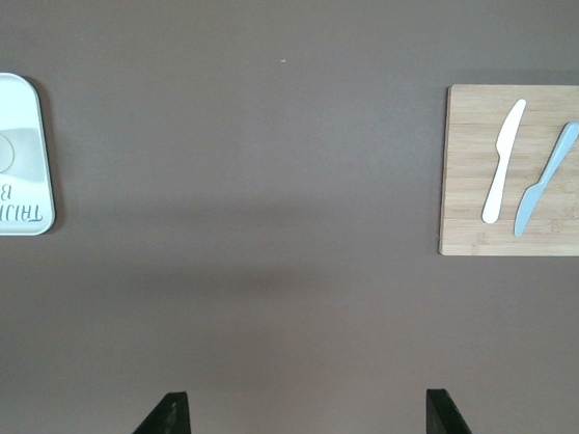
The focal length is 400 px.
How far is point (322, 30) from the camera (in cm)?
53.7
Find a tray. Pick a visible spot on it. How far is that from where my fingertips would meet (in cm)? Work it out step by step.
Where the fingertips would meet: pixel (308, 397), depth ≈ 16.4 cm
Tray: pixel (20, 157), depth ≈ 56.3 cm
Forward = object depth - fingertip depth = 56.3 - 16.4 = 39.9 cm
Right of the fingertips ≈ -43.4 cm
Down from the fingertips ≈ -19.2 cm
Distance = √(forward² + right² + down²) = √(39.9² + (-43.4)² + (-19.2)²) = 62.0 cm
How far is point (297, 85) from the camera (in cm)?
55.1
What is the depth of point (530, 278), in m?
0.61
